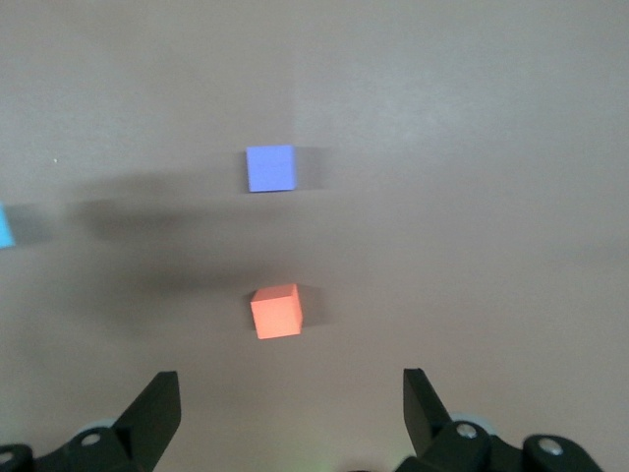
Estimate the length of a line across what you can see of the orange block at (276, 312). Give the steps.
Physical span ~ 7.8 cm
Edges: (273, 286), (280, 337)
Apparent span = sqrt((280 - 273)**2 + (337 - 286)**2) = 51 px
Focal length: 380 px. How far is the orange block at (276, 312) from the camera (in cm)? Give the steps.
Depth = focal length * physical span / apparent span = 380 * 7.8 / 51 = 58.1 cm
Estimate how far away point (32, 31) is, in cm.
53.7
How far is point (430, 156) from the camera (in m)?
0.559
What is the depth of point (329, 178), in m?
0.571
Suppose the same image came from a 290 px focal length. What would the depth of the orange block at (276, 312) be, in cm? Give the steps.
Depth = focal length * physical span / apparent span = 290 * 7.8 / 51 = 44.4 cm
